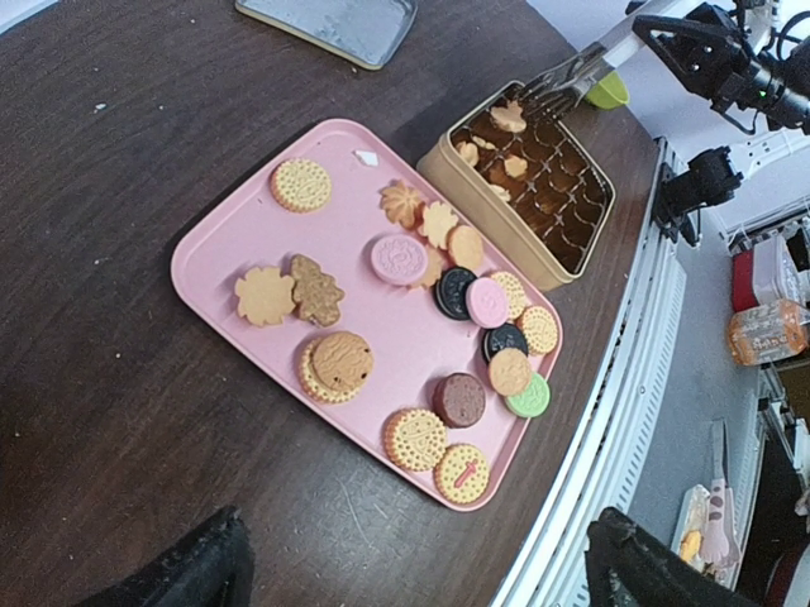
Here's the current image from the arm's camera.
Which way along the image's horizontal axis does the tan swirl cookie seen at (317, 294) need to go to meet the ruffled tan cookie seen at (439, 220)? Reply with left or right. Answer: Right.
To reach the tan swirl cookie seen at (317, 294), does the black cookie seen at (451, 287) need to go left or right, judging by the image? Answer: Left.
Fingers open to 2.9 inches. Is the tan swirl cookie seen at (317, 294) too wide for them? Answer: No.
